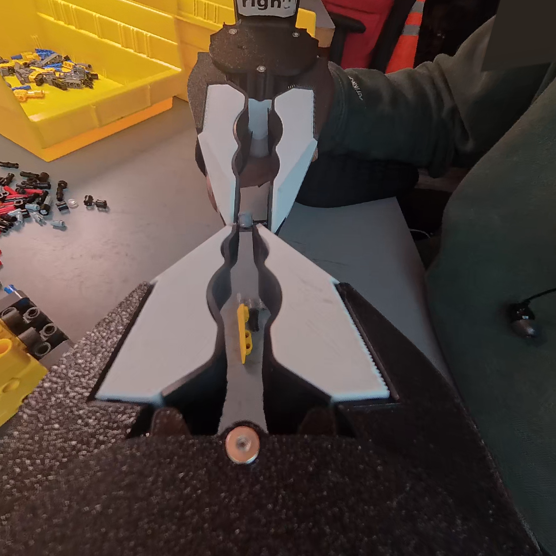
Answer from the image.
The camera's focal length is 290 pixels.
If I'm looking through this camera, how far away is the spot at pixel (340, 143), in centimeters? 33.1 centimeters
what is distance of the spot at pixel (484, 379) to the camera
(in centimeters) 20.3 centimeters
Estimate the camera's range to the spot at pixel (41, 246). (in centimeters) 21.8 centimeters
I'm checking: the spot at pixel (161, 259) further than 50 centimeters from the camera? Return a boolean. false
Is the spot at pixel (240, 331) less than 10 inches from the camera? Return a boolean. true
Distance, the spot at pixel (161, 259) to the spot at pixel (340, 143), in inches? 9.3 inches
